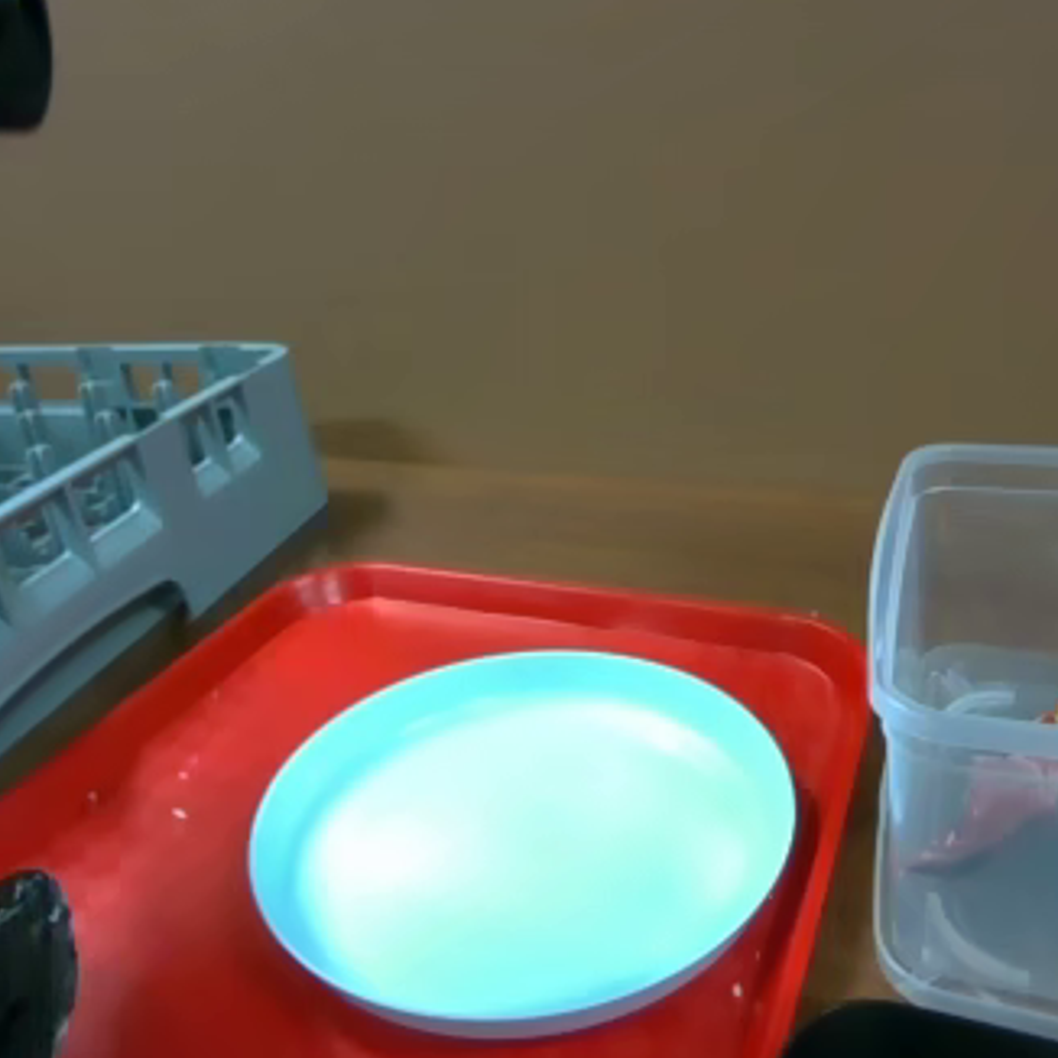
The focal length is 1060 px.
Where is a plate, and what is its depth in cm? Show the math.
Location: (527, 822)
Endpoints: (251, 845), (790, 845)
Apparent span = 790 - 251 = 539 px
True span ~ 18.0 cm
Depth = focal length * true span / apparent span = 1060 * 18.0 / 539 = 35.4 cm
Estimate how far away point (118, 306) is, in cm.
75.7
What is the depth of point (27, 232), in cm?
75.7
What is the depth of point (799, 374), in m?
0.603
